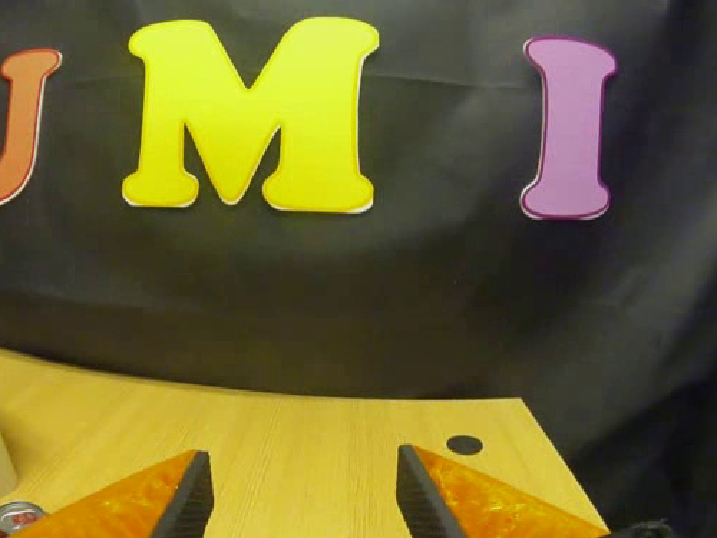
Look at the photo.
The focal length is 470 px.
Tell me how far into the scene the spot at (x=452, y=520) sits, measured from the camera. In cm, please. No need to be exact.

10

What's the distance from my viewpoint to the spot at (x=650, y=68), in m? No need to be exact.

0.59

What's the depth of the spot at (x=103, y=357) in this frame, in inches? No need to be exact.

27

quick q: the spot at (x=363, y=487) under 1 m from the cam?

yes

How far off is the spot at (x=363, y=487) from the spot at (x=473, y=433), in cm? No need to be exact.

21

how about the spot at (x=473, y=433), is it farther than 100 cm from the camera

no

